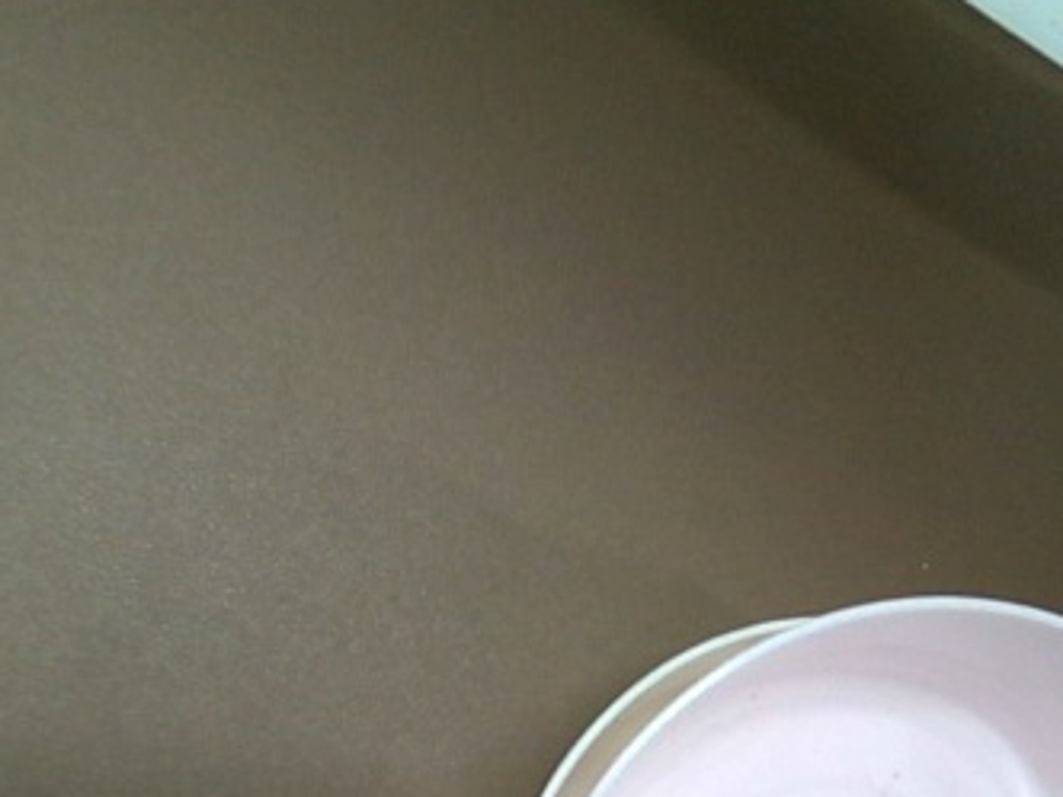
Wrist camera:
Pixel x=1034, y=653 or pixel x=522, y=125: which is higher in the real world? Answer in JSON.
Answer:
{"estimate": "pixel x=1034, y=653"}
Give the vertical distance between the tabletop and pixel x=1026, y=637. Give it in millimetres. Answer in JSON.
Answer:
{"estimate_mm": 87}
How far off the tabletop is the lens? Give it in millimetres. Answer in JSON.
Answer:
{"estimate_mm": 238}
